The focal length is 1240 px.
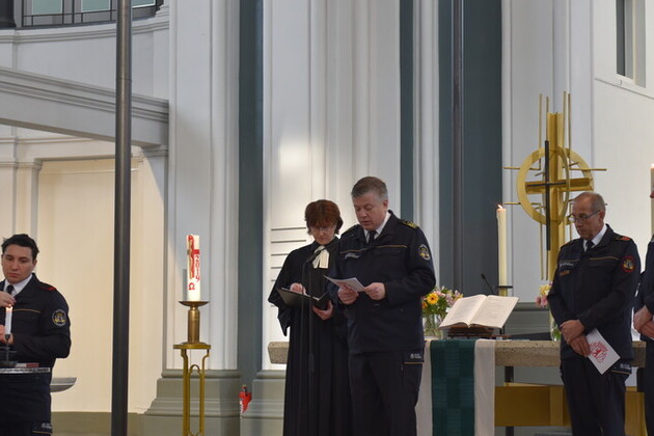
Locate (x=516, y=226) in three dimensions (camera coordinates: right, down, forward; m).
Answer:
(1.68, 0.08, 10.95)

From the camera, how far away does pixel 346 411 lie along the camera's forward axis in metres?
6.30

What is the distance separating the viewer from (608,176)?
1199cm

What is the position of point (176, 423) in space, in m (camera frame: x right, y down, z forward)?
(-1.42, 1.95, 11.82)

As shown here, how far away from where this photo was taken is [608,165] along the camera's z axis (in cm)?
1201

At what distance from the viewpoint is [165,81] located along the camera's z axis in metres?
13.4

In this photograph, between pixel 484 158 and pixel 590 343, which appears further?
pixel 484 158

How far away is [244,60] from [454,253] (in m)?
3.04

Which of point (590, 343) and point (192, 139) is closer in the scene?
point (590, 343)

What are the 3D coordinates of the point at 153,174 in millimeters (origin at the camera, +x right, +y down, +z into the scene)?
(-1784, -442, 12828)

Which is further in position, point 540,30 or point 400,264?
point 540,30

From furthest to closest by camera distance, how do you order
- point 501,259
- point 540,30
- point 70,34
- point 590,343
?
point 70,34 > point 540,30 > point 501,259 > point 590,343

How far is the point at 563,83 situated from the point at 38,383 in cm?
688

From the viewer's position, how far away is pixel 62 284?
14298mm

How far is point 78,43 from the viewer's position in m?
14.2

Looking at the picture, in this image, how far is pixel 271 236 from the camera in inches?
446

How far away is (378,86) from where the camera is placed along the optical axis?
36.9 ft

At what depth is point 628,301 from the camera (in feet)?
18.9

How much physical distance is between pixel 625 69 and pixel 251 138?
3.99 metres

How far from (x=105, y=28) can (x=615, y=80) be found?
5.78 m

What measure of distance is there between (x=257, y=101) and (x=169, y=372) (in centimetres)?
277

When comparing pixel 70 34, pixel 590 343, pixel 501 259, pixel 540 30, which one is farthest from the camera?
pixel 70 34

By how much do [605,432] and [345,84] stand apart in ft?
19.4
